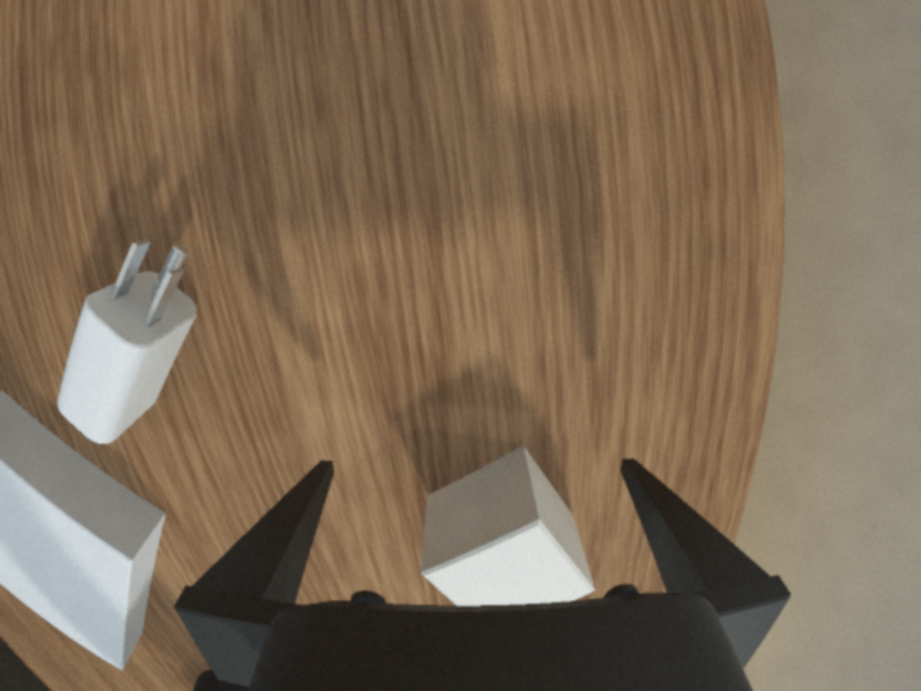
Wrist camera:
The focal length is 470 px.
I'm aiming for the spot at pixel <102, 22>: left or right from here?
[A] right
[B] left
[B]

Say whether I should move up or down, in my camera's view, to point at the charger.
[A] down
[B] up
[B]

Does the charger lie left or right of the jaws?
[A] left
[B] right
[A]

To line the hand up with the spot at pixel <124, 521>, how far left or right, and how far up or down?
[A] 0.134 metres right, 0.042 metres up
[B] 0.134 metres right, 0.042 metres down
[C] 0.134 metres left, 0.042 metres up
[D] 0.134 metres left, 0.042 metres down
[D]

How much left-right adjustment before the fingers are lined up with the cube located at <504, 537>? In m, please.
0.006 metres right

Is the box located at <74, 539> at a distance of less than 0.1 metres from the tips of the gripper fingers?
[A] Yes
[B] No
[B]

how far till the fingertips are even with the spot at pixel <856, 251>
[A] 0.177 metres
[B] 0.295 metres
[A]

